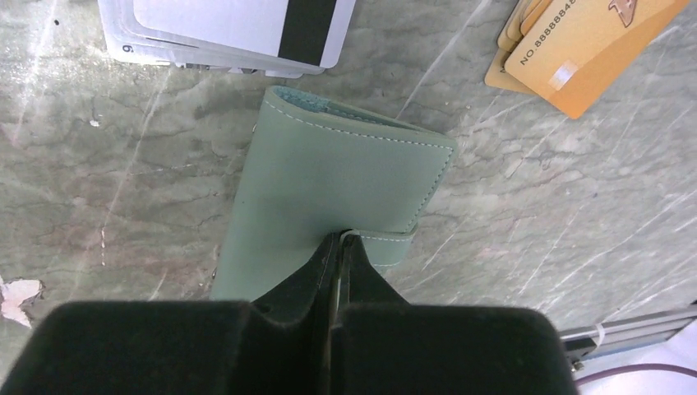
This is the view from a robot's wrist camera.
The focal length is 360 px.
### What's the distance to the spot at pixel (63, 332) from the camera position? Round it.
about 3 cm

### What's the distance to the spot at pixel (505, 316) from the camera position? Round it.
about 3 cm

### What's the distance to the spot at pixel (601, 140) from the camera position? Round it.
about 18 cm

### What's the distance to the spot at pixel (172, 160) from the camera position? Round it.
about 12 cm

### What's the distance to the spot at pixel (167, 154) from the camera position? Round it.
about 12 cm

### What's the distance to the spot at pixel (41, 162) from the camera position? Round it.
about 11 cm

